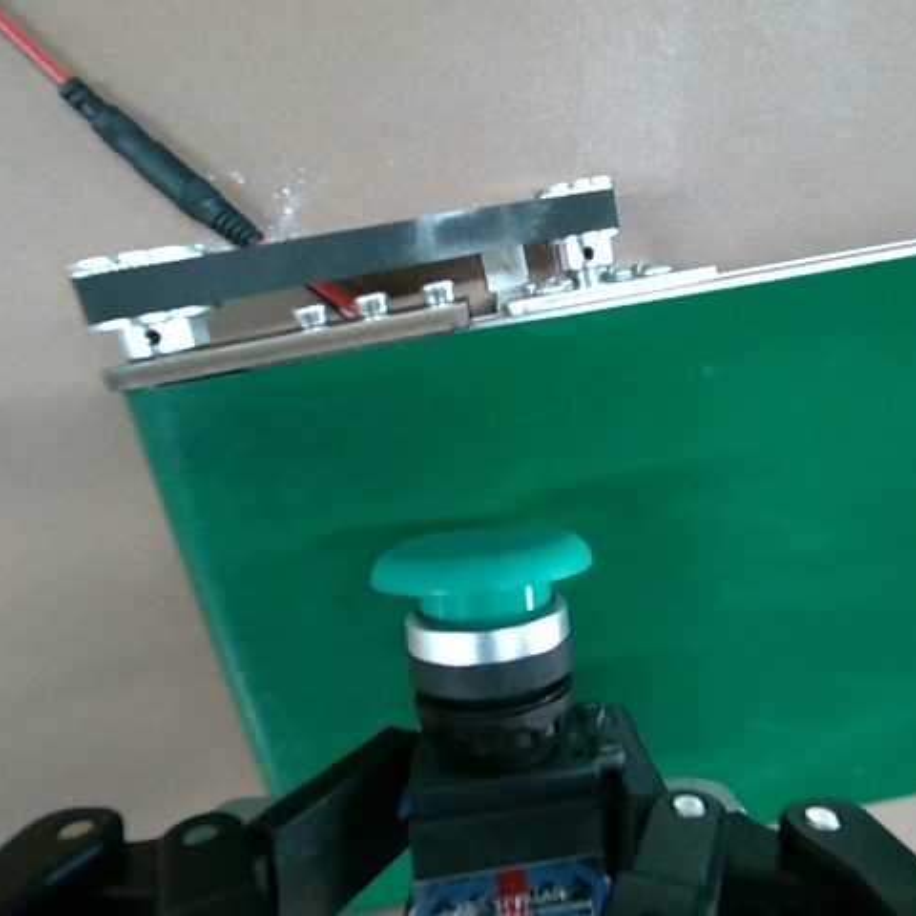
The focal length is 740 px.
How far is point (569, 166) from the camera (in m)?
0.215
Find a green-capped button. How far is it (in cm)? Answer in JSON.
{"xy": [483, 577], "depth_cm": 12.9}
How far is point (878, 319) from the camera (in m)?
0.166
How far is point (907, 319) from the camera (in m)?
0.167
